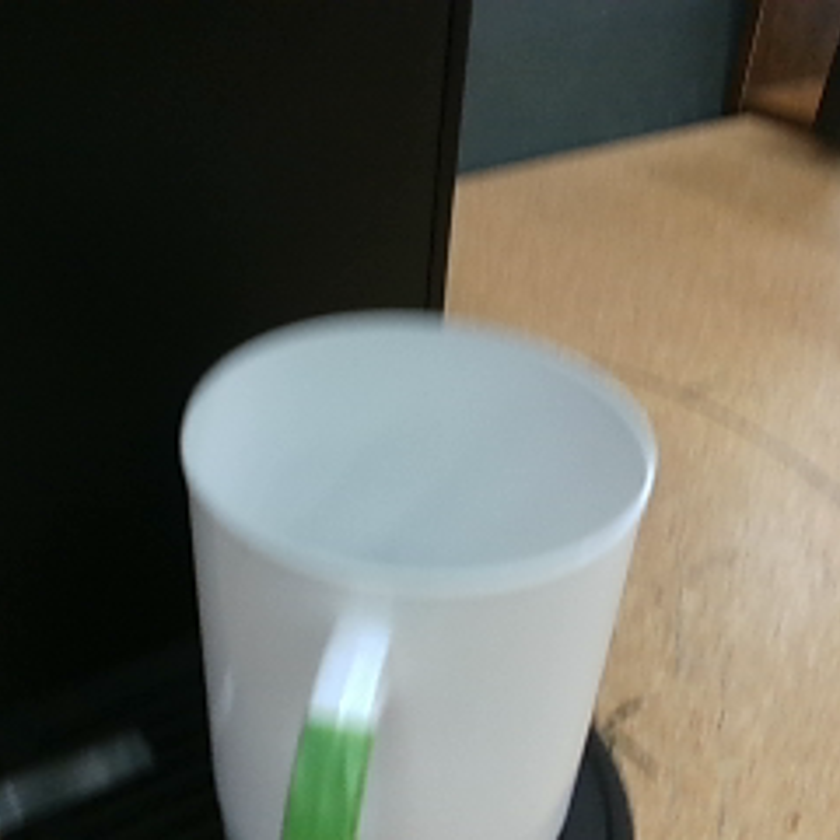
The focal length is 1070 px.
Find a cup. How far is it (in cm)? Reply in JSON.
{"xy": [414, 526], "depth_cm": 20.7}
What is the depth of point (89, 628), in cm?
22.8
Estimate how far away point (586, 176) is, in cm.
62.0
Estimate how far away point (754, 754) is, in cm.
26.2
